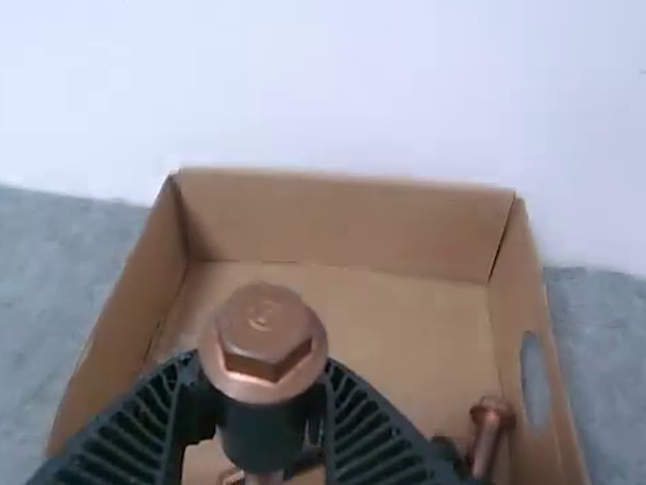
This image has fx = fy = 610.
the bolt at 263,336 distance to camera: 10.8 cm
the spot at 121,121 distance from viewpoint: 38.5 cm
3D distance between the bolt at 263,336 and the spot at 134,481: 3.2 cm
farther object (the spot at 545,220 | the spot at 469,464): the spot at 545,220
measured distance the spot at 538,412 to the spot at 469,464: 4.1 cm
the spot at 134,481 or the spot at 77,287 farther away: the spot at 77,287
